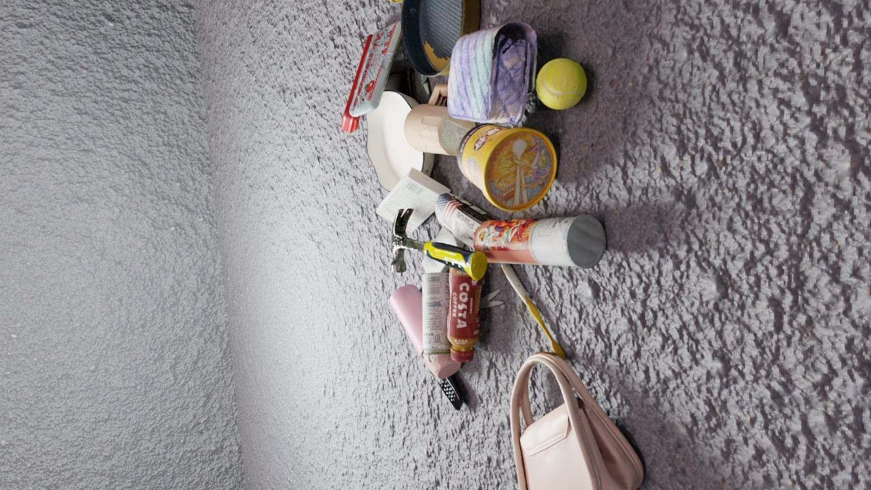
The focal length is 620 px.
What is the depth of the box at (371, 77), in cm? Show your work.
Edge pixels: (387, 26), (352, 132)
Physical span parallel to the image plane ≈ 21.6 cm
Apparent span = √((387 - 352)² + (132 - 26)²) = 112 px
Distance = focal length × physical span / apparent span = 620 × 21.6 / 112 = 119.6 cm
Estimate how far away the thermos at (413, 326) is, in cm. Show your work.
Edge pixels: (400, 287), (449, 376)
Physical span parallel to the image plane ≈ 19.8 cm
Apparent span = √((449 - 400)² + (376 - 287)²) = 102 px
Distance = focal length × physical span / apparent span = 620 × 19.8 / 102 = 120.4 cm
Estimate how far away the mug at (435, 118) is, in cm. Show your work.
Edge pixels: (403, 130), (447, 88)
Physical span parallel to the image plane ≈ 10.3 cm
Apparent span = √((447 - 403)² + (130 - 88)²) = 61 px
Distance = focal length × physical span / apparent span = 620 × 10.3 / 61 = 104.7 cm
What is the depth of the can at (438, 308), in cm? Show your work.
Edge pixels: (435, 272), (436, 353)
Physical span parallel to the image plane ≈ 14.8 cm
Apparent span = √((436 - 435)² + (353 - 272)²) = 81 px
Distance = focal length × physical span / apparent span = 620 × 14.8 / 81 = 113.3 cm
